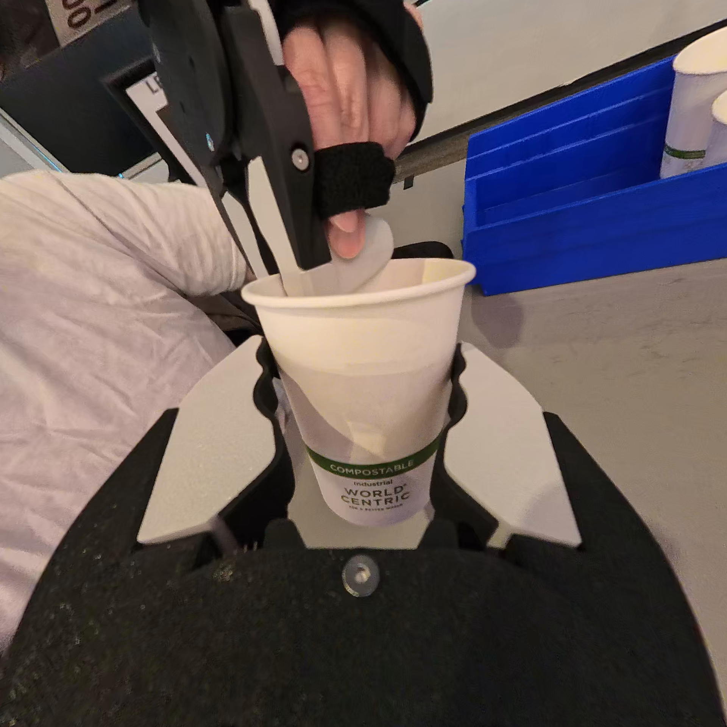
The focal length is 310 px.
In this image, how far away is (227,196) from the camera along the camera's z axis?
0.476 ft

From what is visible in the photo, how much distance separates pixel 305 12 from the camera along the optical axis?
0.331 ft

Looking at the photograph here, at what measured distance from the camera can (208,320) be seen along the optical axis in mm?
376

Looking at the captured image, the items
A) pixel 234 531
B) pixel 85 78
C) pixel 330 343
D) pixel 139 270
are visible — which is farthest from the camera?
pixel 85 78

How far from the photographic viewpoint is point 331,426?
0.111 metres

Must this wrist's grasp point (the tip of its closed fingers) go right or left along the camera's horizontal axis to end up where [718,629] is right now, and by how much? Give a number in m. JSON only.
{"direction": "right", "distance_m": 0.196}

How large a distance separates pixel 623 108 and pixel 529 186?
0.364 feet

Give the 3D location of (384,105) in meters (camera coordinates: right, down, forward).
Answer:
(0.009, -0.109, 0.129)

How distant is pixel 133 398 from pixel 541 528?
0.344 m

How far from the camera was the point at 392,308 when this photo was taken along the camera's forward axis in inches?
3.37

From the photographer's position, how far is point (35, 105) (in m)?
1.734

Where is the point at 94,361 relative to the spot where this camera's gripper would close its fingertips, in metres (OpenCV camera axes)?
(-0.243, 0.008, 0.133)

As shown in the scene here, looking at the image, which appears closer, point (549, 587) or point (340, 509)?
point (549, 587)

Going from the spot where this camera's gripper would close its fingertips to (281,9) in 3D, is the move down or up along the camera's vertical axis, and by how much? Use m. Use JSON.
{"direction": "up", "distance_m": 0.105}

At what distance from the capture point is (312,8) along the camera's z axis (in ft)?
0.330

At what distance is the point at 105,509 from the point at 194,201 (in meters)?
0.385

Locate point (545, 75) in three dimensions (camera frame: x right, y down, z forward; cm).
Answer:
(120.4, -190.2, 201.8)

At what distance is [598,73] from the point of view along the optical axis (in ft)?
6.452

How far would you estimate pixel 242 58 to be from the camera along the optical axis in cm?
8.7

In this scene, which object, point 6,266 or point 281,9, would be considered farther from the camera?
point 6,266

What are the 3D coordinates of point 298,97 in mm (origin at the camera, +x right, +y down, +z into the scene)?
(-20, -83, 95)

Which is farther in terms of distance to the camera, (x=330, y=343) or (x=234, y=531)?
(x=330, y=343)

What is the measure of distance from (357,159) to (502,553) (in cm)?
12.6

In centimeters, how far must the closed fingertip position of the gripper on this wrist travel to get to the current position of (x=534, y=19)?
285.5

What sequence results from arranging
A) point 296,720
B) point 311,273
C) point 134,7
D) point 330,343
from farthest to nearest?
point 134,7, point 311,273, point 330,343, point 296,720

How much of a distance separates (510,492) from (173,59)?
0.579ft

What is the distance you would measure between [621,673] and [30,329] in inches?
15.12
